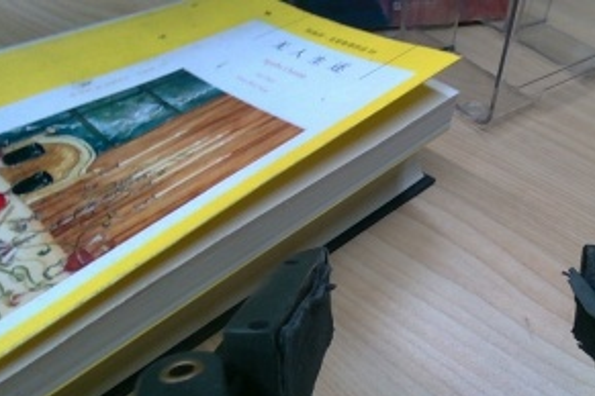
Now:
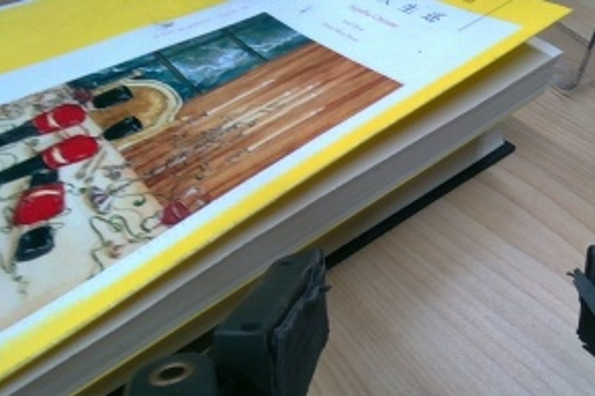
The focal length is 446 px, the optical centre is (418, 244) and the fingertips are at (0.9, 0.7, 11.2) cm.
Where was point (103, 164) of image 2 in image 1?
[9, 218]
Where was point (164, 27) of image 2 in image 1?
[82, 85]
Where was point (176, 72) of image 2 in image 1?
[91, 127]
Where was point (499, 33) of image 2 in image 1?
[396, 80]
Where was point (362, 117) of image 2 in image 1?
[264, 161]
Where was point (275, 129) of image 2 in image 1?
[182, 176]
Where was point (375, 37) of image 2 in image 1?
[283, 87]
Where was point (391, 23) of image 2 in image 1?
[300, 74]
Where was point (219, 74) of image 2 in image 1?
[134, 127]
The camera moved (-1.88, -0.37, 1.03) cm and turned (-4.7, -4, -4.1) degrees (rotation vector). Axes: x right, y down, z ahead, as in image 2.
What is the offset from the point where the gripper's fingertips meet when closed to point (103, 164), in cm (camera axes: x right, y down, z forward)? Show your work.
In image 1: (9, 218)
Lens distortion: small
With the camera's turn undone = (9, 218) rotated by (4.7, 4, 4.1) degrees = (63, 157)
Disparity in x = 63 − 103 = -40 px
Pixels from centre = 63 − 418 = -355 px
Depth = (focal length × move right − pixels from centre × move ahead) / disparity = (446 × (-1.88) − (-355) × 1.03) / (-40) = (-838.48 − (-365.65)) / (-40) = -472.83 / (-40) = 11.8 cm
Right of the camera = (x − centre x) × depth / focal length = (103 − 418) × 11.8 / 446 = -8.3 cm
Down from the camera = (y − centre y) × depth / focal length = (164 − 244) × 11.8 / 446 = -2.1 cm
Offset = (right, down, depth) − fingertips = (-8.3, -2.1, 11.8) − (0.9, 0.7, 11.2) = (-9.2, -2.8, 0.6) cm
Between the fingers? no
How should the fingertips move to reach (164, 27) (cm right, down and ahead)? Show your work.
In image 1: (82, 85)
Lens distortion: small
With the camera's turn undone = (82, 85) rotated by (4.7, 4, 4.1) degrees = (131, 29)
Disparity in x = 131 − 164 = -33 px
Pixels from centre = 131 − 418 = -287 px
Depth = (focal length × move right − pixels from centre × move ahead) / disparity = (446 × (-1.88) − (-287) × 1.03) / (-33) = (-838.48 − (-295.61)) / (-33) = -542.87 / (-33) = 16.5 cm
Right of the camera = (x − centre x) × depth / focal length = (164 − 418) × 16.5 / 446 = -9.4 cm
Down from the camera = (y − centre y) × depth / focal length = (27 − 244) × 16.5 / 446 = -8.0 cm
Offset = (right, down, depth) − fingertips = (-9.4, -8.0, 16.5) − (0.9, 0.7, 11.2) = (-10.3, -8.7, 5.3) cm
Between the fingers? no
